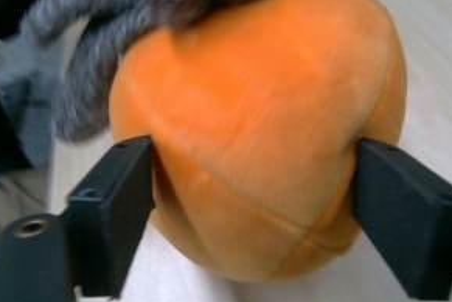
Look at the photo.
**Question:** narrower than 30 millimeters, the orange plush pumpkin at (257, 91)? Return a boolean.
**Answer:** False

